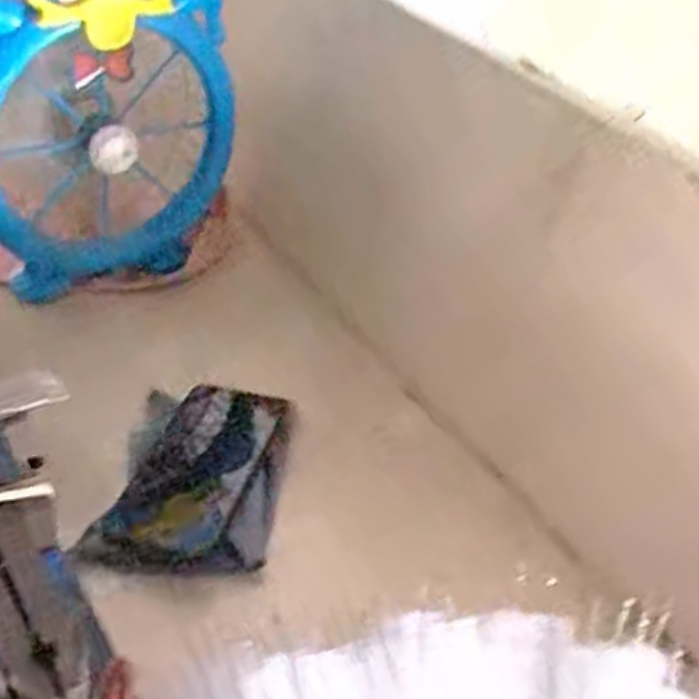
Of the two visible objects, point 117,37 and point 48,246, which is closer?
point 117,37

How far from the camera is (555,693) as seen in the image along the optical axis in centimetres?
40.0

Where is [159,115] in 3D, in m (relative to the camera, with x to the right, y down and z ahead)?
(-0.164, -0.201, 0.768)

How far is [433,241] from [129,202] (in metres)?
0.35

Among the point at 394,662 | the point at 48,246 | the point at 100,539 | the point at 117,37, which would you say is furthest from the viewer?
the point at 48,246

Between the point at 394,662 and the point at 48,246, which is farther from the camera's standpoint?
the point at 48,246

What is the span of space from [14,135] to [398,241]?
31.2 cm

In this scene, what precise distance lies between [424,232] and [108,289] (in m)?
0.30

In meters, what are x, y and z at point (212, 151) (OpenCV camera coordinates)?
(-0.118, -0.170, 0.776)

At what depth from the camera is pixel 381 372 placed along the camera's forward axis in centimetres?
68.0

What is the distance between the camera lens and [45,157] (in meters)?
0.72

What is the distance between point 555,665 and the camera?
0.40 metres

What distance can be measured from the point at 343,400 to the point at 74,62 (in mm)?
326

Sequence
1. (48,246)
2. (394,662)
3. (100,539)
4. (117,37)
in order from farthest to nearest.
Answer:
(48,246)
(117,37)
(100,539)
(394,662)

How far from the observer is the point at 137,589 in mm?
579

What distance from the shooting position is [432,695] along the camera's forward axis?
15.93 inches

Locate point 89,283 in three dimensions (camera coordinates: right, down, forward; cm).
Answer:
(-23.0, -5.9, 78.7)

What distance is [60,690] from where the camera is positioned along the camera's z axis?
340mm

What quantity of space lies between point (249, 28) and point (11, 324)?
1.067 ft

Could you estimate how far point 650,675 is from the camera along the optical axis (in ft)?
1.30

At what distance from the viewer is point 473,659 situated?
40.7cm

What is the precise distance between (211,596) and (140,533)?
61 millimetres
